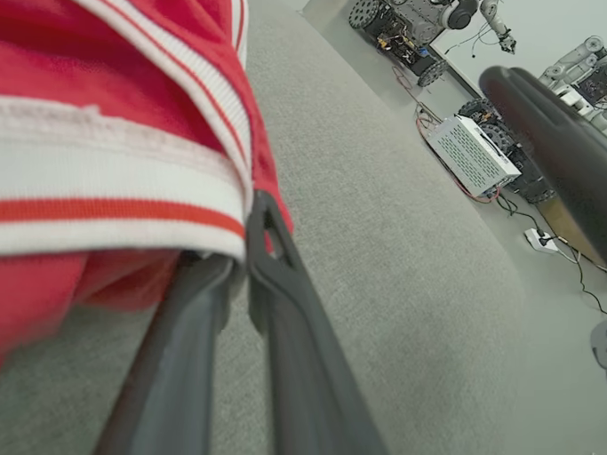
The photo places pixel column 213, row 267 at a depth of eight centimetres.
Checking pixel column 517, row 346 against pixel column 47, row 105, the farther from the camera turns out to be pixel column 517, row 346.
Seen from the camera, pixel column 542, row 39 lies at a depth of three hundred forty-one centimetres.
